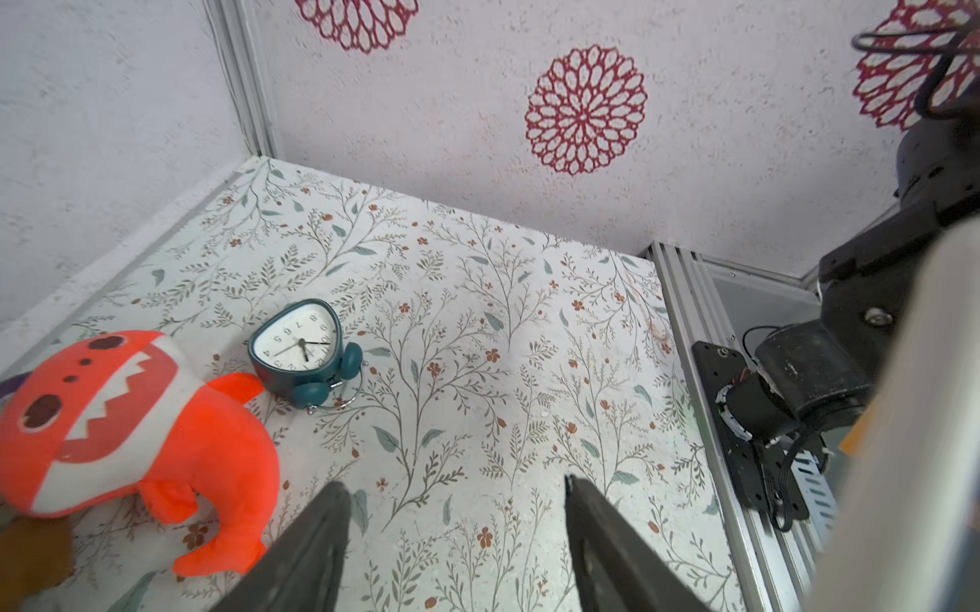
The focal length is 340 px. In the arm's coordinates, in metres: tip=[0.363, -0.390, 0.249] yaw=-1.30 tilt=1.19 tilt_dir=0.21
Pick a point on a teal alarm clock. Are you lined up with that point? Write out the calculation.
Teal alarm clock: pixel (304, 362)
Going straight down, the gripper lands at: (425, 579)
Error right in the picture ≈ -0.127 m
Error up in the picture ≈ 0.148 m
Picture right, in the arm's axes = (cos(yaw), sin(yaw)) = (cos(-1.30), sin(-1.30)) = (0.267, -0.964)
Picture up, in the arm's axes = (-sin(yaw), cos(yaw)) = (0.964, 0.267)
Move = error right × picture right + error up × picture up = -0.127 × (0.267, -0.964) + 0.148 × (0.964, 0.267) = (0.109, 0.162) m
New position = tip + move = (0.363, -0.390) + (0.109, 0.162) = (0.472, -0.228) m
Length of the move = √(0.109² + 0.162²) = 0.195 m
Lined up (within 0.02 m)? 0.195 ≥ 0.02, so no
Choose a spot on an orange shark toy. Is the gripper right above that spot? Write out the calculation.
Orange shark toy: pixel (114, 426)
Going straight down, the gripper lands at: (425, 579)
Error right in the picture ≈ -0.216 m
Error up in the picture ≈ 0.068 m
Picture right, in the arm's axes = (cos(yaw), sin(yaw)) = (cos(-1.30), sin(-1.30)) = (0.267, -0.964)
Picture up, in the arm's axes = (-sin(yaw), cos(yaw)) = (0.964, 0.267)
Move = error right × picture right + error up × picture up = -0.216 × (0.267, -0.964) + 0.068 × (0.964, 0.267) = (0.008, 0.226) m
New position = tip + move = (0.363, -0.390) + (0.008, 0.226) = (0.371, -0.164) m
Length of the move = √(0.008² + 0.226²) = 0.226 m
Lined up (within 0.02 m)? 0.226 ≥ 0.02, so no
